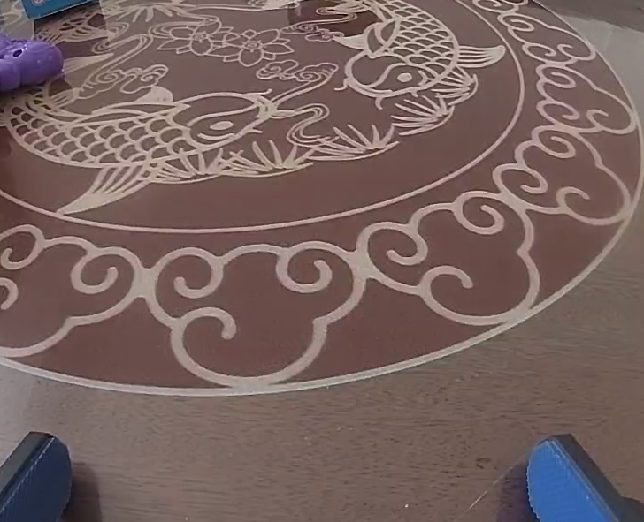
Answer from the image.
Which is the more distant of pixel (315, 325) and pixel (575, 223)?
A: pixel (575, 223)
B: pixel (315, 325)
A: pixel (575, 223)
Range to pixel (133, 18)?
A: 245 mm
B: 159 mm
A: 245 mm
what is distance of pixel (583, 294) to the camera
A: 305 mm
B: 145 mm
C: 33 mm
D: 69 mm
B: 145 mm
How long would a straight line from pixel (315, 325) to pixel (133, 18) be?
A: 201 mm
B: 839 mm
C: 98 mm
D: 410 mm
A: 201 mm
